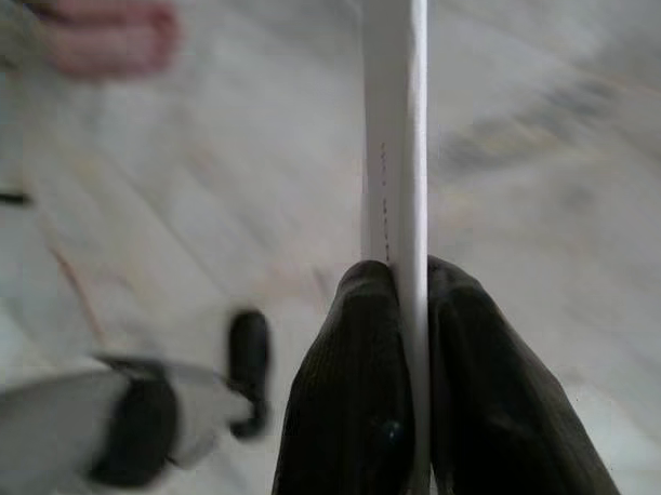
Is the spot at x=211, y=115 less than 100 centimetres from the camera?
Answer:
Yes.
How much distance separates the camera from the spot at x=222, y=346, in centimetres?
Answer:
About 69.5 centimetres.
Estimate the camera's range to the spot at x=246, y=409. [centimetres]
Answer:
About 62.2 centimetres.
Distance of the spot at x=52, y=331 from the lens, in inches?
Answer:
About 31.4 inches.
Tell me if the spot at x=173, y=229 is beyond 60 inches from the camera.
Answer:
No.
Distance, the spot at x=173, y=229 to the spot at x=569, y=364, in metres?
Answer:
About 0.667 metres.
